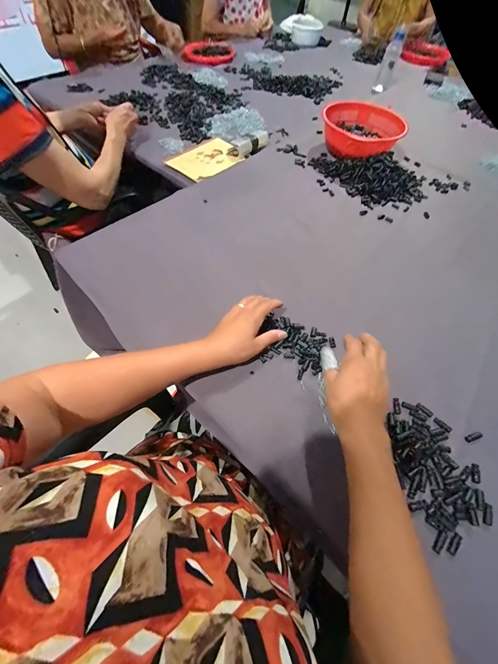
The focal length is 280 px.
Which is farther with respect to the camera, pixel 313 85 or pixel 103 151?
pixel 313 85

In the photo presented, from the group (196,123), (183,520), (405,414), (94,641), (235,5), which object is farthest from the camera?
(235,5)

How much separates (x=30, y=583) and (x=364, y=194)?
2.898ft

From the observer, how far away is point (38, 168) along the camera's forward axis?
536 millimetres

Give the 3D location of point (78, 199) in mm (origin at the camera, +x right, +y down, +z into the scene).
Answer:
(-380, -296, 621)

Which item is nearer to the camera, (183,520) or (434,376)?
(183,520)

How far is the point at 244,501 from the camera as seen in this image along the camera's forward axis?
1.097 feet

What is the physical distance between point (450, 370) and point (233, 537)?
1.542 ft

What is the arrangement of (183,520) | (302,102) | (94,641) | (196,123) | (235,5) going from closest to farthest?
(94,641)
(183,520)
(196,123)
(302,102)
(235,5)

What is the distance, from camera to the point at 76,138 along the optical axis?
868 mm

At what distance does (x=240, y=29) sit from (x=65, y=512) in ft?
8.129

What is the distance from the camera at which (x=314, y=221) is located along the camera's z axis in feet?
2.112

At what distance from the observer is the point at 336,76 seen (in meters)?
1.329

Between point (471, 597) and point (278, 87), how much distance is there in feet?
5.239

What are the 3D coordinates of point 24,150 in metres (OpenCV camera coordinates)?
(-0.428, -0.346, 0.531)

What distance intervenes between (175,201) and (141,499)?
24.63 inches

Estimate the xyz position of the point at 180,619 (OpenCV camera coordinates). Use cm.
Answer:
(-4.5, 18.7, 18.2)

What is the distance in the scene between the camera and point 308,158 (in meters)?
0.829

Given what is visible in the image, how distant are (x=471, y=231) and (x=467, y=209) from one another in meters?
0.109

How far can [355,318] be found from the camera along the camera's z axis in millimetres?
588

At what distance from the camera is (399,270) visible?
23.95 inches

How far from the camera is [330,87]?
1.281 meters

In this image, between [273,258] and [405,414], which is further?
[273,258]
